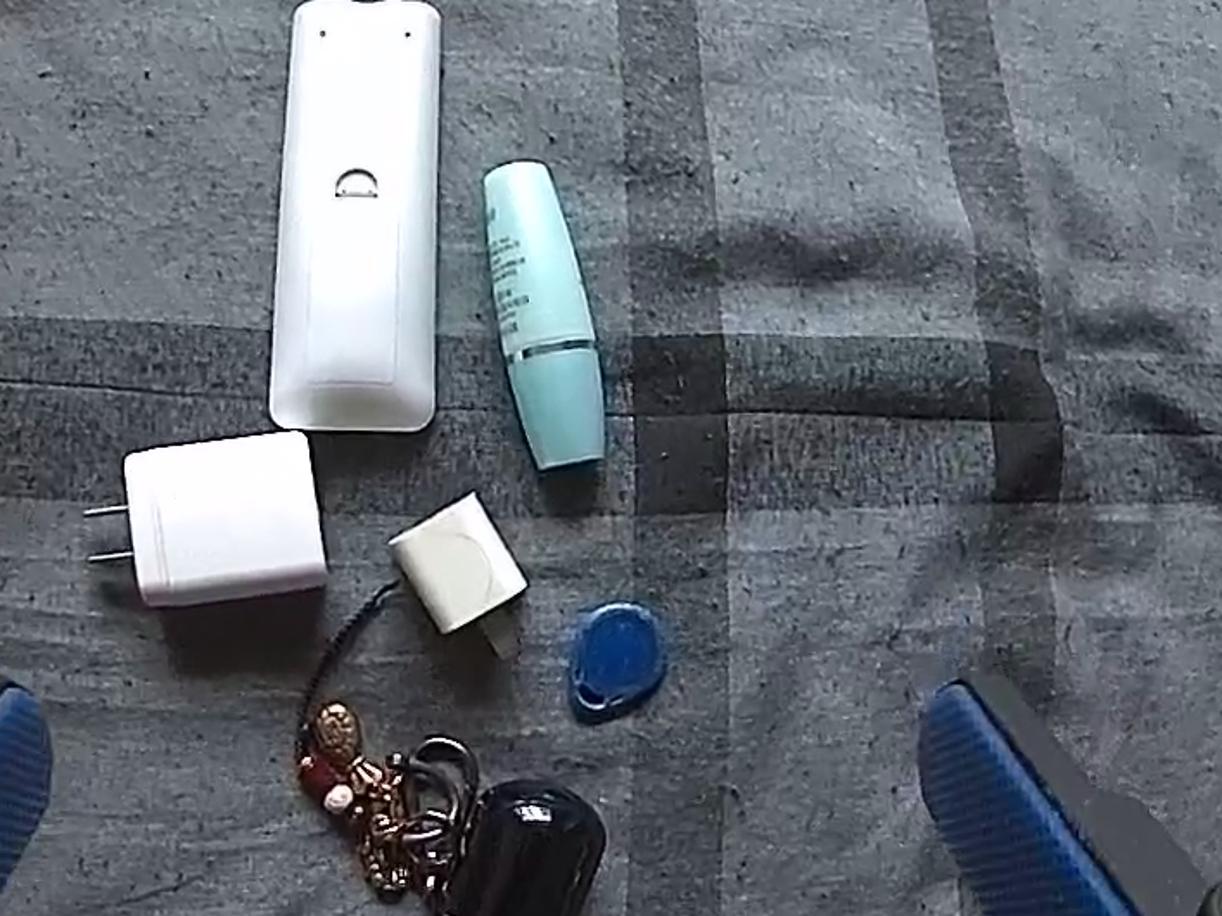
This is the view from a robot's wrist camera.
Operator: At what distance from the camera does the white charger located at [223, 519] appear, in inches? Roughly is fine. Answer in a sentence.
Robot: From where the picture was taken, the white charger located at [223, 519] is about 11in away.
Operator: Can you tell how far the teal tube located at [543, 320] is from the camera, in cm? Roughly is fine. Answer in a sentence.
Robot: Looking through the camera, the teal tube located at [543, 320] is about 29cm away.
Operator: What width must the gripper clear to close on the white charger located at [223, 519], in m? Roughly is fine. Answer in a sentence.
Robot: The real width of the white charger located at [223, 519] is roughly 0.05m.
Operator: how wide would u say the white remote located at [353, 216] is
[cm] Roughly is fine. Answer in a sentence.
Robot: A gripper closing on the white remote located at [353, 216] needs an opening of about 5cm.
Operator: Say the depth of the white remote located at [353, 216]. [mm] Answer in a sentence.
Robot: The white remote located at [353, 216] lies at roughly 295mm from the camera.
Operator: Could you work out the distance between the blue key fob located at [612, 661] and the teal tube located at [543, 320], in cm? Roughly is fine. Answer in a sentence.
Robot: Measured in 3D, the distance from the blue key fob located at [612, 661] to the teal tube located at [543, 320] is 10cm.
